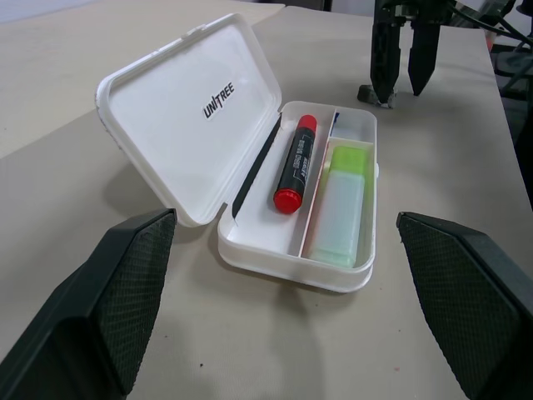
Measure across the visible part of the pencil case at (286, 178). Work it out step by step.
True size: about 15.6 cm
Opposite edges: (132, 64), (375, 244)
Size in pixels = sqrt((375 - 132)^2 + (244 - 64)^2) = 302 px
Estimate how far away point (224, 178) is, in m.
0.215
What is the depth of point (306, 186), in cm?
24.0
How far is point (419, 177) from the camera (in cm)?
25.8
